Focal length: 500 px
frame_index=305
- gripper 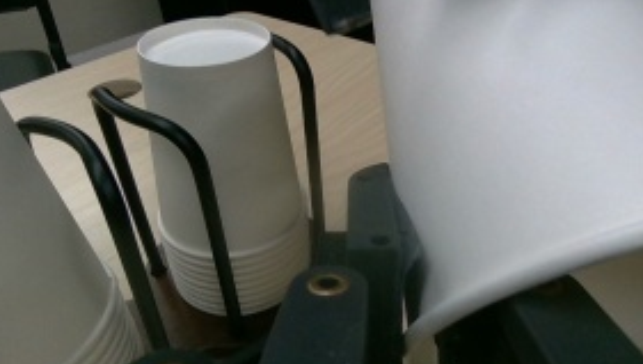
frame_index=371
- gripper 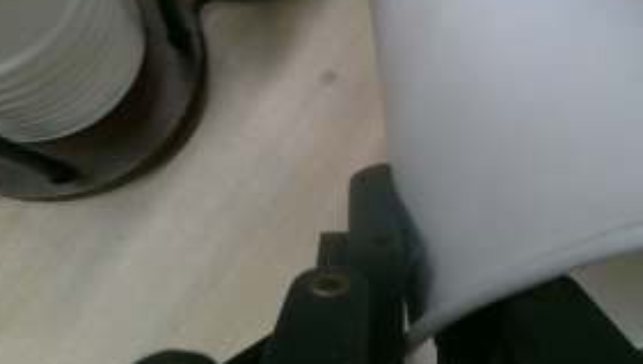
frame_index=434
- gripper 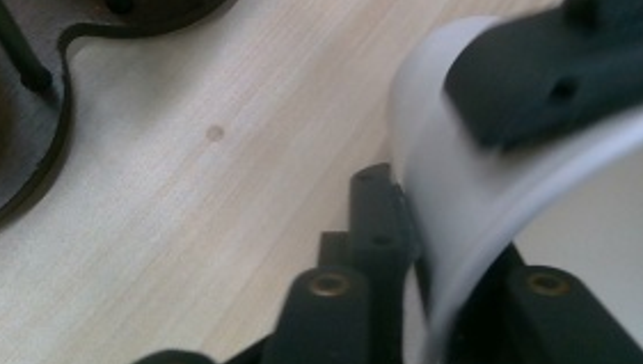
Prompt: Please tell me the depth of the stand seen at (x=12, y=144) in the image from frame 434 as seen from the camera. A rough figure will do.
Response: 162 mm

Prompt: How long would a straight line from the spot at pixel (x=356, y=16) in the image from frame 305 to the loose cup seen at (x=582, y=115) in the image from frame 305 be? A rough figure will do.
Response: 95 mm

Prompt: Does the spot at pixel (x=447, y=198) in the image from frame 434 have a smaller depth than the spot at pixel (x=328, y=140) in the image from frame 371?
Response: yes

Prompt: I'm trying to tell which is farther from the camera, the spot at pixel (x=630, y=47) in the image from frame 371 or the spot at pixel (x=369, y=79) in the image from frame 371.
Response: the spot at pixel (x=369, y=79) in the image from frame 371

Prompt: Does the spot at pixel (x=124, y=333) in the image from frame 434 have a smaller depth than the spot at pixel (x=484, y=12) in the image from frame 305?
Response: no

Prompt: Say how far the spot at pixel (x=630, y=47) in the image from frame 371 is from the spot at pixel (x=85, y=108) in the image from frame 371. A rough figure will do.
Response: 159 mm

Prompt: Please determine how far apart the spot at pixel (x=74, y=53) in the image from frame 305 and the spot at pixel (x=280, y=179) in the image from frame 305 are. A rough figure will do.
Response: 1720 mm

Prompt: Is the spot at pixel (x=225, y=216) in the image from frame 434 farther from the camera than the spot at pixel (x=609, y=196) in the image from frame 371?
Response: yes

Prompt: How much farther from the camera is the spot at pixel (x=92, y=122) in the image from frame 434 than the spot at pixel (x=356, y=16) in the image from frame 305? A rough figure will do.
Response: 30 mm

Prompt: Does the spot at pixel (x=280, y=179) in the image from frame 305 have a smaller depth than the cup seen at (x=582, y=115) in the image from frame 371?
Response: no

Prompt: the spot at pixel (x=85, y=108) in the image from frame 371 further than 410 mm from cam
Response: no

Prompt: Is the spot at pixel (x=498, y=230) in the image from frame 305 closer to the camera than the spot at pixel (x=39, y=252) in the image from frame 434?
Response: yes

